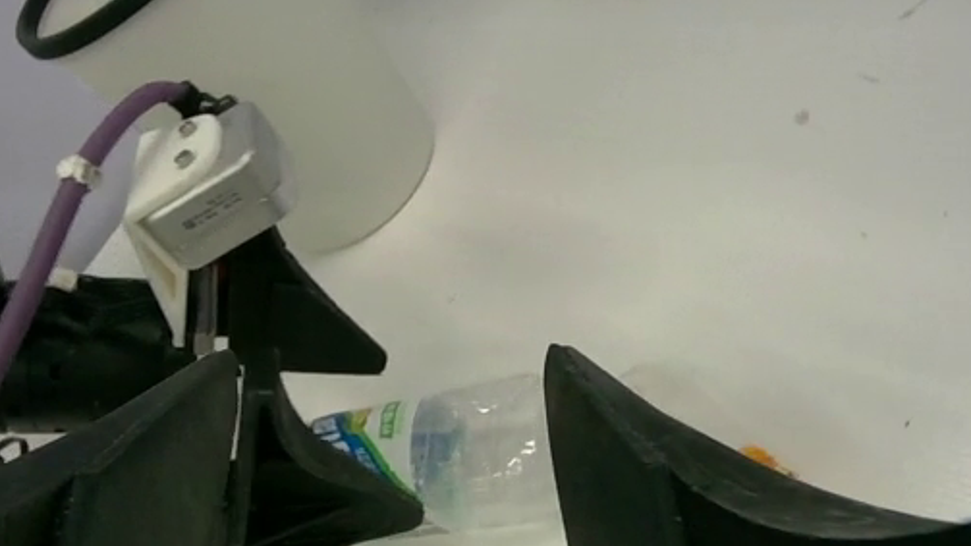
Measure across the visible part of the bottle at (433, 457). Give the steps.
Physical size ≈ 6.6 cm
Opposite edges: (425, 398), (444, 530)
Apparent size = √((444 - 425)² + (530 - 398)²) = 133 px
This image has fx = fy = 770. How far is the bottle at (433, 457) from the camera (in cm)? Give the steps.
Distance from the camera = focal length · physical size / apparent size = 770 · 6.6 / 133 = 38.2 cm
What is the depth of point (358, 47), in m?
0.504
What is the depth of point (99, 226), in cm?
80.3
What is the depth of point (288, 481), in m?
0.263
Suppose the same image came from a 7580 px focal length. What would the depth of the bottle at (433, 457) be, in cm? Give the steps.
Distance from the camera = focal length · physical size / apparent size = 7580 · 6.6 / 133 = 376.2 cm
